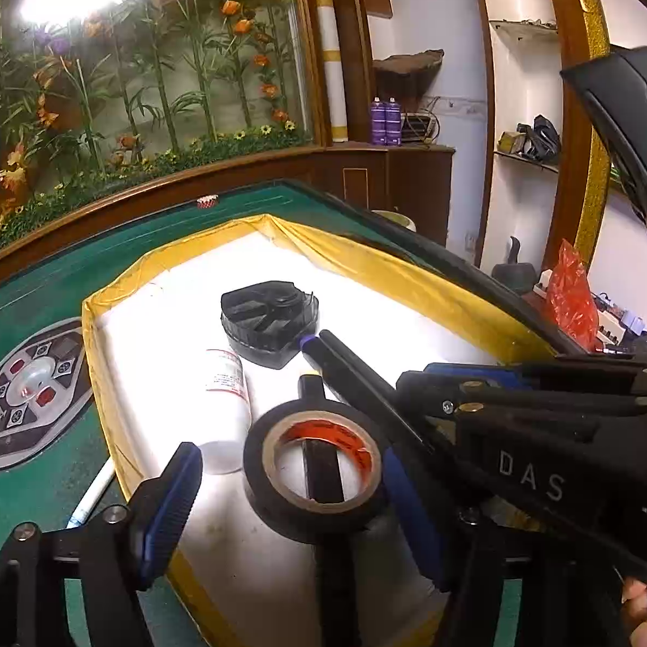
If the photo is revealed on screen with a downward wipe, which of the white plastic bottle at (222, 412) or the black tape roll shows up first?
the white plastic bottle
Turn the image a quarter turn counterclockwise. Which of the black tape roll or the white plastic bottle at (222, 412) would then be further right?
the black tape roll
